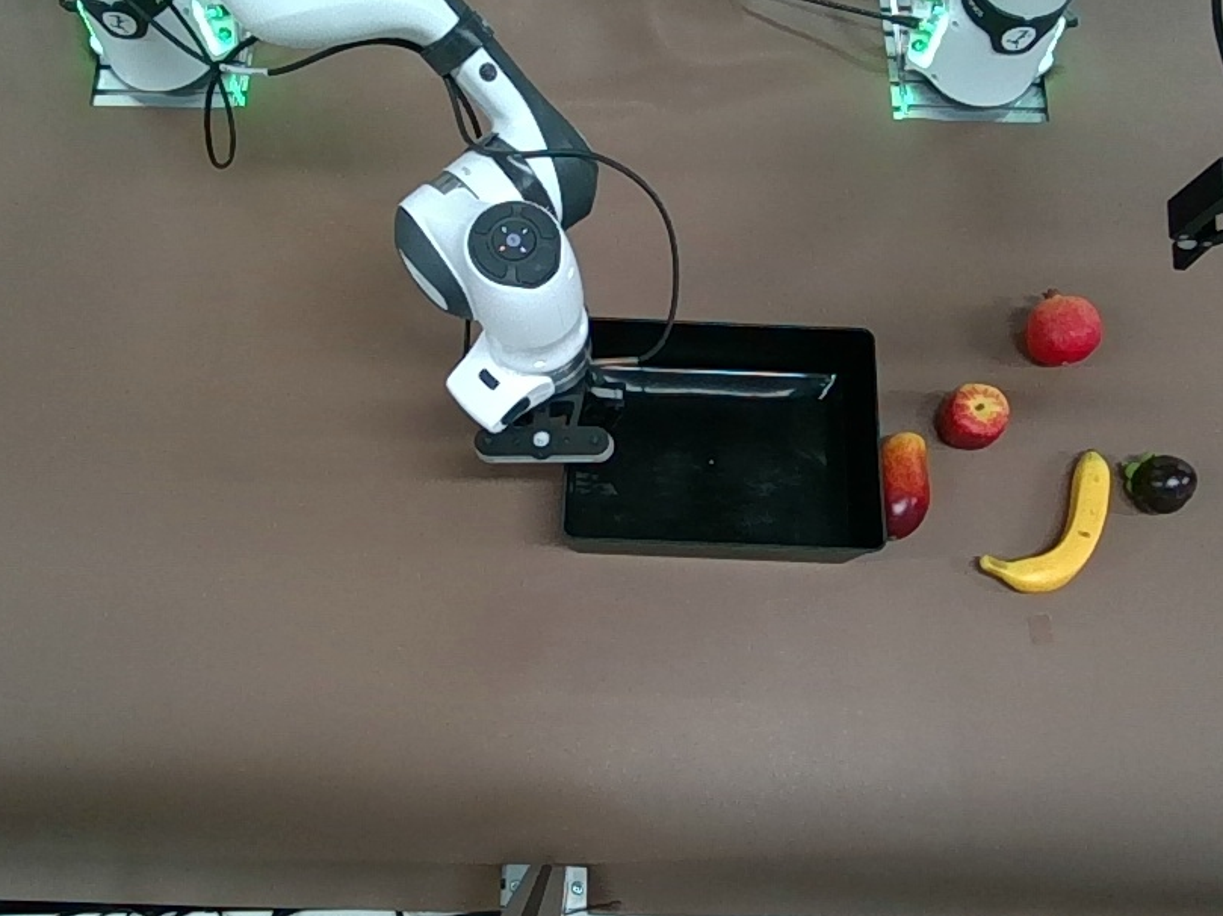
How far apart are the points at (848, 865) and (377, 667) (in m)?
0.512
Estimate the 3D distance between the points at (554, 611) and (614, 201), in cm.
50.9
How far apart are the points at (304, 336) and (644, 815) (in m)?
0.651
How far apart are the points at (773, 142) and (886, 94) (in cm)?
16.6
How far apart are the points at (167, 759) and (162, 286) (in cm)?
54.2
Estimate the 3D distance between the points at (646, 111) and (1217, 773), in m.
0.970
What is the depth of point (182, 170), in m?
1.221
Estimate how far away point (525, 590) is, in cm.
105.8
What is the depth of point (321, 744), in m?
1.006
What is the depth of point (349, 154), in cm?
123.6
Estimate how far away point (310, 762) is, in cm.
100.2
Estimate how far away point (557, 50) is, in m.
1.272
